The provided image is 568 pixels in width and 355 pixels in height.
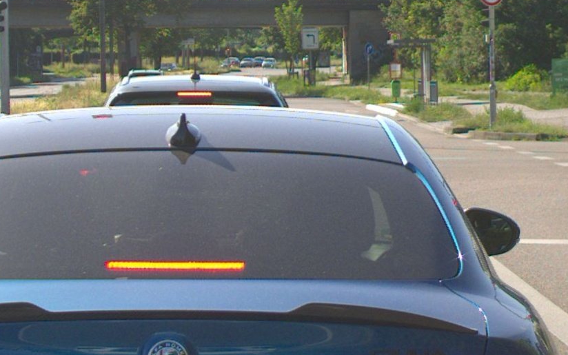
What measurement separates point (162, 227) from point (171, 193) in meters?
0.17

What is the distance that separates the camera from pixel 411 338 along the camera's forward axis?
4588 mm

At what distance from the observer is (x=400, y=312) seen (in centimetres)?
494

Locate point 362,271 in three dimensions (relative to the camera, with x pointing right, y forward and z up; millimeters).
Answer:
(171, 5108, -201)

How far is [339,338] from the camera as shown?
4.59 metres

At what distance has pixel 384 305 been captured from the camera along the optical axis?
16.2 ft

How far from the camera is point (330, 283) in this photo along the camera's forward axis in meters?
4.69

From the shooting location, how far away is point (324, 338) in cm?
450

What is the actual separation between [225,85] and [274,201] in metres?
10.5

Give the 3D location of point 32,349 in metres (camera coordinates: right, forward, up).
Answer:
(-0.49, 4.59, -0.33)

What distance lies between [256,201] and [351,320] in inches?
19.8

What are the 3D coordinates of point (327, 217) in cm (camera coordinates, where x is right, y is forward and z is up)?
(9, 510, -9)

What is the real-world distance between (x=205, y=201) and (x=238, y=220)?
385 mm

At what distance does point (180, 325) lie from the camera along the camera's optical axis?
4673mm

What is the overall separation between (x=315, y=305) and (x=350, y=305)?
7 cm

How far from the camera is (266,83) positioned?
16174mm

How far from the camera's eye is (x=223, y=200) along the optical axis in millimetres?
5039
